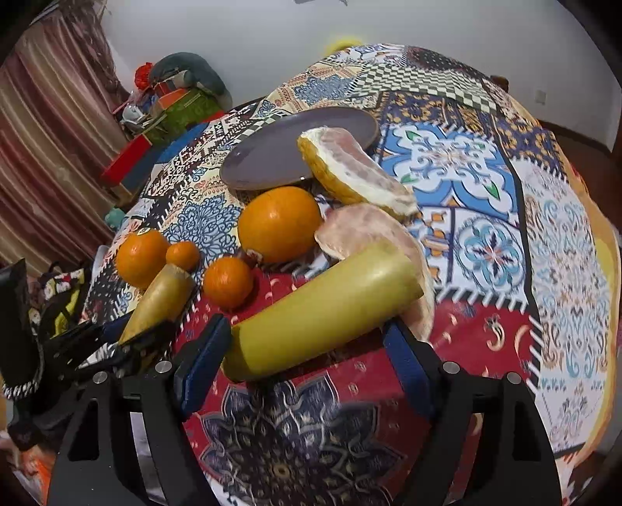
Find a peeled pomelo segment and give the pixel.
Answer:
(358,230)

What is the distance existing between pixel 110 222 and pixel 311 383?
1.83 meters

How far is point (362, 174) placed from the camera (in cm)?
16.2

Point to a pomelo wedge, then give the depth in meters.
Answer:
(358,171), 0.163 meters

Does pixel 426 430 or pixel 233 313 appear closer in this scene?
pixel 426 430

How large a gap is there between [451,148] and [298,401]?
243mm

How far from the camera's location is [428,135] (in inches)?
8.04

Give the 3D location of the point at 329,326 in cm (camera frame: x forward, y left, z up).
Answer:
(10.0, -1.1, -2.9)

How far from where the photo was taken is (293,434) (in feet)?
0.33

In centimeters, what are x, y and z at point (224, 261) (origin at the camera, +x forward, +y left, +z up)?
(16.2, 5.5, -0.2)

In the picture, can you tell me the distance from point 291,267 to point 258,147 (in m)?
0.20

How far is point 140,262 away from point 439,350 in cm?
24.9

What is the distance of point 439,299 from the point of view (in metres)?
0.12

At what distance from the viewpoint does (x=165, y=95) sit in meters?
1.07

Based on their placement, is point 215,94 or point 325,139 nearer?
point 325,139

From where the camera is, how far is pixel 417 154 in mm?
193

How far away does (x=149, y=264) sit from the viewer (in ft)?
0.66

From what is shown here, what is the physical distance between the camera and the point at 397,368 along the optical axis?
0.276 feet
